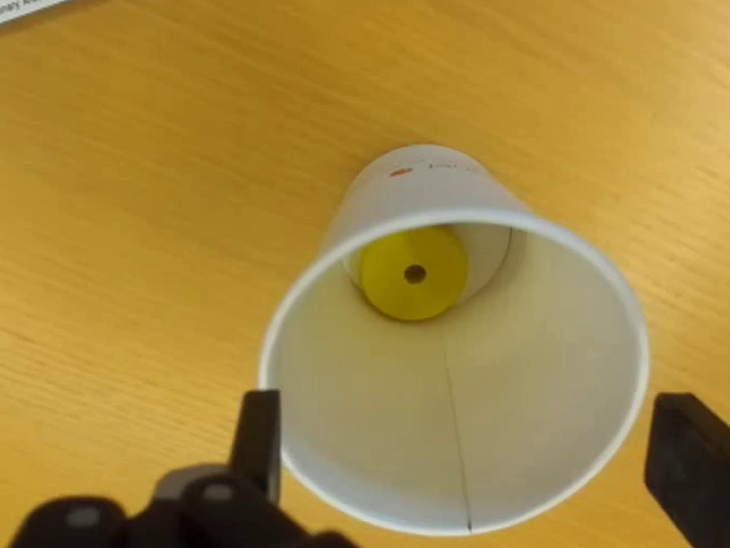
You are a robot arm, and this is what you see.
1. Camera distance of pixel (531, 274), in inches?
Around 9.9in.
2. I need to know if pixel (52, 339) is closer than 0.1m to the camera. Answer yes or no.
No
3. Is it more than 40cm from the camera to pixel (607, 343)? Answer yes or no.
No
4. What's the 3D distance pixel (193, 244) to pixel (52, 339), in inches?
roughly 2.9in
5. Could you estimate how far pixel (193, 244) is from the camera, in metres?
0.287m.
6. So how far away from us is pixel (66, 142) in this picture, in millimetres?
About 272mm from the camera.
